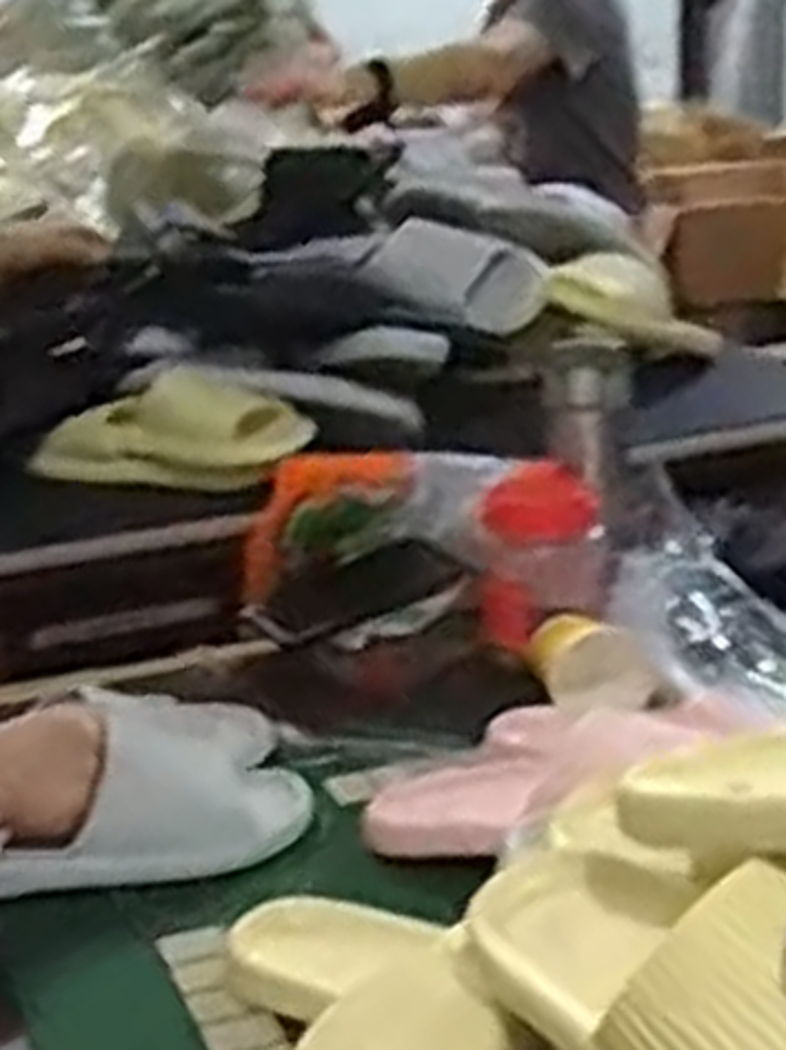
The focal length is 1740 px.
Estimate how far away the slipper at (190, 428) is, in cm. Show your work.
Edge pixels: (57, 425), (311, 443)
Real size across the view ≈ 20.4 cm
Size in pixels = √((311 - 57)² + (443 - 425)²) = 255 px
Depth = focal length · real size / size in pixels = 1740 · 20.4 / 255 = 139.2 cm
